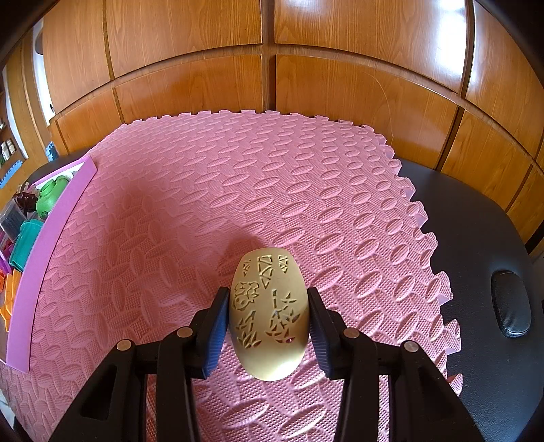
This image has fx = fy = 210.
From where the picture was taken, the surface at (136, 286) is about 12.9cm away.
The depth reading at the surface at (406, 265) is 14.2cm.
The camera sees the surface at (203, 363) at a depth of 6.6cm.
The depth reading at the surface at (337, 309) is 12.3cm.
